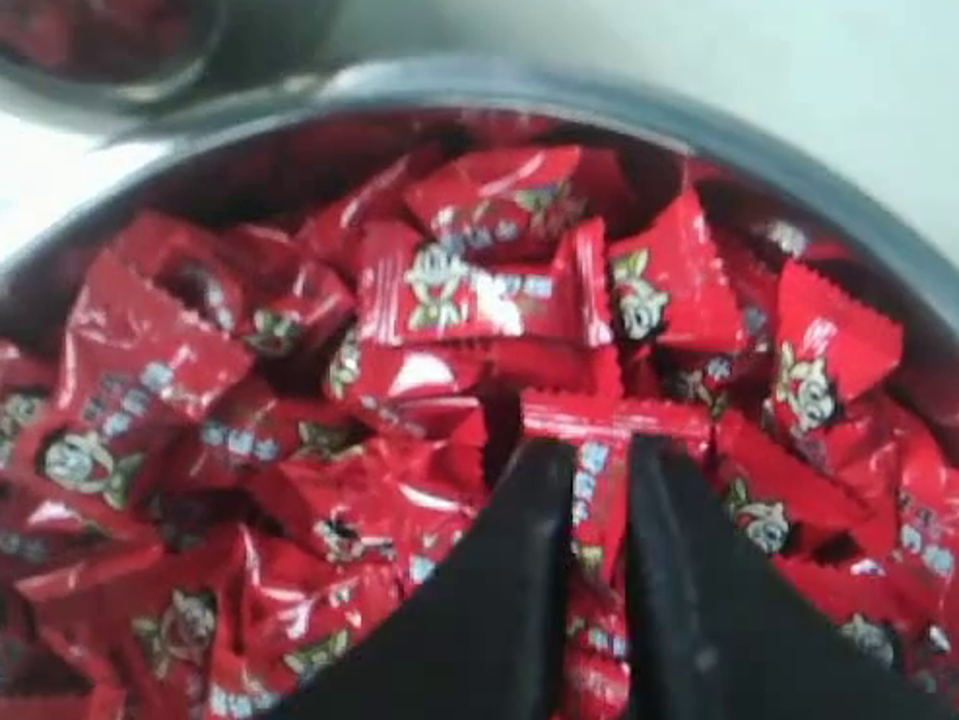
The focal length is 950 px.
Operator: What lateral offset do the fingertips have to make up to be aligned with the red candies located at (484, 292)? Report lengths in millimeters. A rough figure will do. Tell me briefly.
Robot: Something like 19 mm left.
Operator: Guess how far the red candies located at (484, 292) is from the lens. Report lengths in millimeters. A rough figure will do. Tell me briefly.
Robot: Approximately 158 mm.
